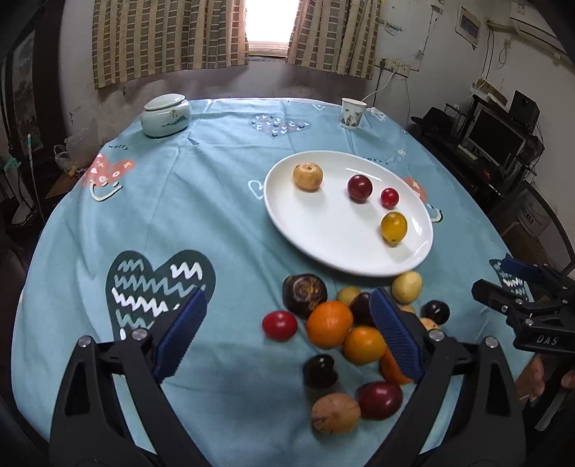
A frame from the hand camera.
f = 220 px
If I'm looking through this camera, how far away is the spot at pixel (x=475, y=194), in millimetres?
784
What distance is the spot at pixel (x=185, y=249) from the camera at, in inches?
9.7
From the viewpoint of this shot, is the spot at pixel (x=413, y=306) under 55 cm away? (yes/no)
Yes
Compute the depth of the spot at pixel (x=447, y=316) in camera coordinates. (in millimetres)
195
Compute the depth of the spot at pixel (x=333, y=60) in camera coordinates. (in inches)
31.8
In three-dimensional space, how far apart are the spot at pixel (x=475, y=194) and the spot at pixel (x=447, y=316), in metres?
0.981
